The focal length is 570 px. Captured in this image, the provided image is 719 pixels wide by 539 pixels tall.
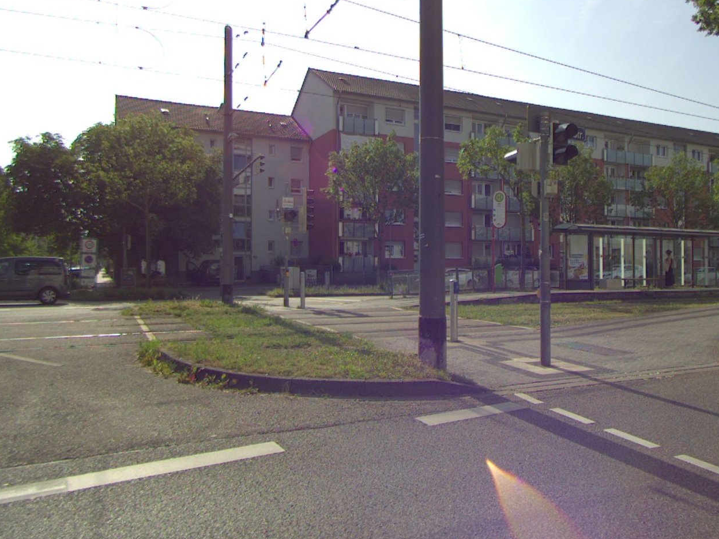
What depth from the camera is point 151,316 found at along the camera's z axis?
1422 cm

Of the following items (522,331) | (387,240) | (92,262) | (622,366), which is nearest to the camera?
(622,366)

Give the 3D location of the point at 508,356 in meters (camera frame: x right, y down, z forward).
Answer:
(2.19, 1.22, 8.26)

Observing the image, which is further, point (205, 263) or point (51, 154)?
point (205, 263)

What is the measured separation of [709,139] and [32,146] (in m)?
65.9

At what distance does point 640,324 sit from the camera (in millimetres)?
10894

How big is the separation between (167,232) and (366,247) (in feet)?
50.1

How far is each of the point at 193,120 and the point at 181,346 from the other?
39.1 meters

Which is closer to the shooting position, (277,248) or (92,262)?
(92,262)

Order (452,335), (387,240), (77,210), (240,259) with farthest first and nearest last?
(240,259) → (387,240) → (77,210) → (452,335)

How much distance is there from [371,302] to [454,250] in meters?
32.1

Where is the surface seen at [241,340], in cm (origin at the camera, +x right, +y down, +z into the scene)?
(-194, 113, 956)

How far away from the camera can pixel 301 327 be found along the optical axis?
11104mm

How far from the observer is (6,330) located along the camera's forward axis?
38.3 ft

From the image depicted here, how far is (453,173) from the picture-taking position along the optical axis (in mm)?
48602

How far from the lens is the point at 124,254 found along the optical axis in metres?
35.0

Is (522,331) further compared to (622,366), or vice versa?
(522,331)

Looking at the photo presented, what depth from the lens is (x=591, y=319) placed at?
38.4 feet

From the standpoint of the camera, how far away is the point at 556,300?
17.3 metres

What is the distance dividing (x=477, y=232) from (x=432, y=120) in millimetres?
44312

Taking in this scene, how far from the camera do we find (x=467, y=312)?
13897 mm

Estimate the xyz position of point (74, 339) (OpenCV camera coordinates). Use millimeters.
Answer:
(-5047, 1188, 10330)

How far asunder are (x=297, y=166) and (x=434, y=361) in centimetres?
4305
